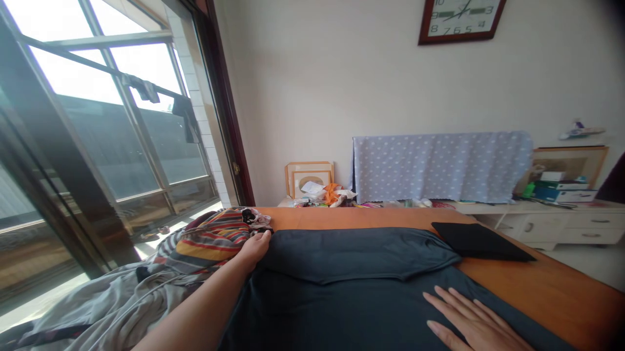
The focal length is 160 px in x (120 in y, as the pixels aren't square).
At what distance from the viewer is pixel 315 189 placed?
147.4cm

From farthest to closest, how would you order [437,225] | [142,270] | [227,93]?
[227,93] > [437,225] > [142,270]

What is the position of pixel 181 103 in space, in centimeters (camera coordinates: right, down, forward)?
(-159.5, -122.9, 187.9)

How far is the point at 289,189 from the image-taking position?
164.6cm

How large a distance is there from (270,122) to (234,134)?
1.376ft

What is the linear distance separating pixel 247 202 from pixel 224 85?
1244mm

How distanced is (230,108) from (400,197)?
65.88 inches

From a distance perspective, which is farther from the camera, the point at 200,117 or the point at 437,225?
the point at 200,117

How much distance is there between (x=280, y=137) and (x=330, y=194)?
0.888 metres

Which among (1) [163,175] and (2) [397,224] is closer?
(2) [397,224]

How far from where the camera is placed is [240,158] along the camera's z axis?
4.365ft

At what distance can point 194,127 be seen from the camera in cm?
210.3

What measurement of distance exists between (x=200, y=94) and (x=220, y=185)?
937mm

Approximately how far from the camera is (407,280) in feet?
1.209

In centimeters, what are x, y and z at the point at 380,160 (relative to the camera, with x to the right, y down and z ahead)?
(54.8, -21.8, 127.4)

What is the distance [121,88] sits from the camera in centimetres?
162.1

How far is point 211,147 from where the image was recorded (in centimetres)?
129.1

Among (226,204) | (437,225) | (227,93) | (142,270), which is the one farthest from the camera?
(226,204)

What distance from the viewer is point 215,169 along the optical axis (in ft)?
4.504

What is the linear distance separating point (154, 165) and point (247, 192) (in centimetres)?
186.3

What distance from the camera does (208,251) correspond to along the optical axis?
0.397 m

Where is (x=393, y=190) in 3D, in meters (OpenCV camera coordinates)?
(0.695, 0.117, 1.361)

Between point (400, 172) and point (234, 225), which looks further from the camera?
point (400, 172)
